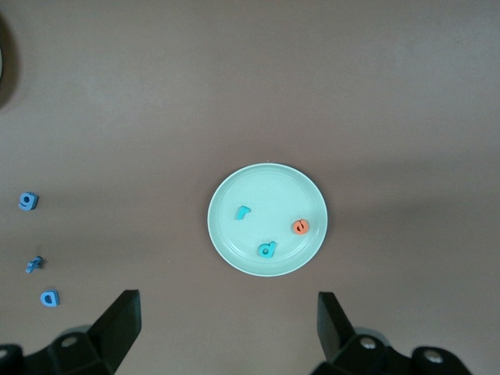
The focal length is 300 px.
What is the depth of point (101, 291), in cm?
57.0
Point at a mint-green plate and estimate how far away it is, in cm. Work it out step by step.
Pixel: (280, 195)
Edges: (208, 219), (326, 219)
Size in pixels = 326 - 208 = 118 px
Real size ≈ 19.8 cm
Distance = focal length * real size / size in pixels = 300 * 19.8 / 118 = 50.3 cm
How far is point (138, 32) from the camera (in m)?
0.46
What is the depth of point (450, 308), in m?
0.55
